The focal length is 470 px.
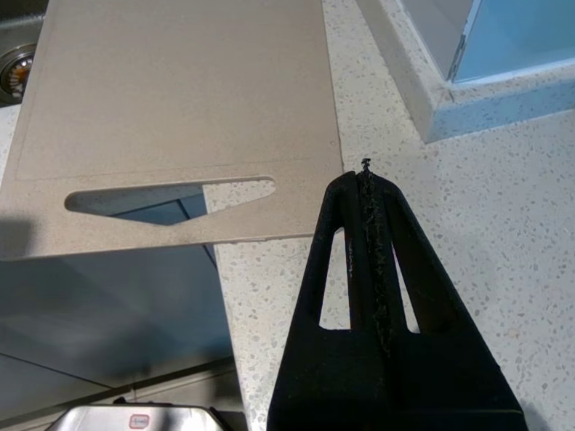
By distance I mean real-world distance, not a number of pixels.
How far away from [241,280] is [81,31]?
0.270 metres

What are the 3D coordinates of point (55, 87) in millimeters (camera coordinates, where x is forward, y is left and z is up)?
(389, 187, 104)

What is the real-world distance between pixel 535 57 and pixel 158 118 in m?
0.275

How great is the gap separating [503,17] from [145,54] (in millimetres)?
278

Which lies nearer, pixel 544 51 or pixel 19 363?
pixel 544 51

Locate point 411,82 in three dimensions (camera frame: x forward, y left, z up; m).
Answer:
(0.326, -0.088, 0.094)

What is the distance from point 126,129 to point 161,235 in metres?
0.096

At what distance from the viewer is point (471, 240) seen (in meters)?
0.311

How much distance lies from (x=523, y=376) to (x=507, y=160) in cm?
15.0

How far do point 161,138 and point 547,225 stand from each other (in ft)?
0.934

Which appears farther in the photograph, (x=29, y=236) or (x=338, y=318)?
(x=29, y=236)

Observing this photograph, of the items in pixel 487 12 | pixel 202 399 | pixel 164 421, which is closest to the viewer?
pixel 487 12

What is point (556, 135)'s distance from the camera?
34.0 centimetres

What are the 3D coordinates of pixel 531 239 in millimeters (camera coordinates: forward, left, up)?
(309, -165, -16)

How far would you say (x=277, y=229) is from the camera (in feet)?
1.055

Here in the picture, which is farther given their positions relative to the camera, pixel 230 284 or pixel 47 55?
pixel 47 55

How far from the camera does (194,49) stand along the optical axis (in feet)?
1.293

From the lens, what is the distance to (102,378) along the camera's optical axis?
864mm

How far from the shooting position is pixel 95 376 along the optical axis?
0.840 metres

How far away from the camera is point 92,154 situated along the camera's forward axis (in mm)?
359

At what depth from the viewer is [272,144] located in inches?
13.74

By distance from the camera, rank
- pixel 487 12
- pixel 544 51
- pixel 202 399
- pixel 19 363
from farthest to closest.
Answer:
pixel 202 399
pixel 19 363
pixel 544 51
pixel 487 12

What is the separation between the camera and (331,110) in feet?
1.173
